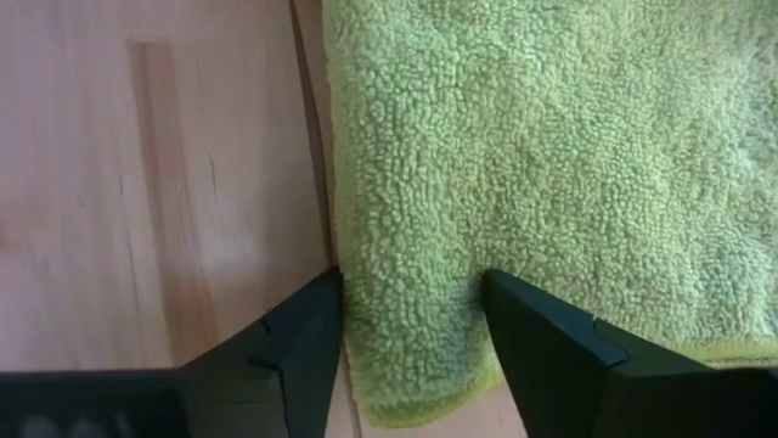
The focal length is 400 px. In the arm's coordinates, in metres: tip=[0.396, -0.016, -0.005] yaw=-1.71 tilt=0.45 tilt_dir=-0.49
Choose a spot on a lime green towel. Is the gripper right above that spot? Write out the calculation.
Lime green towel: pixel (547, 159)
Spot straight below the gripper: (424, 284)
Offset right in the picture ≈ 0.035 m
Offset up in the picture ≈ 0.036 m
Picture right, in the arm's axes = (cos(yaw), sin(yaw)) = (cos(-1.71), sin(-1.71)) = (-0.139, -0.990)
Picture up, in the arm's axes = (-sin(yaw), cos(yaw)) = (0.990, -0.139)
Move = offset right * picture right + offset up * picture up = 0.035 * (-0.139, -0.990) + 0.036 * (0.990, -0.139) = (0.031, -0.040) m
Target = tip + move = (0.396, -0.016) + (0.031, -0.040) = (0.427, -0.056) m
Length of the move = sqrt(0.031^2 + (-0.040)^2) = 0.051 m
Lined up (within 0.02 m)? 0.051 >= 0.02, so no
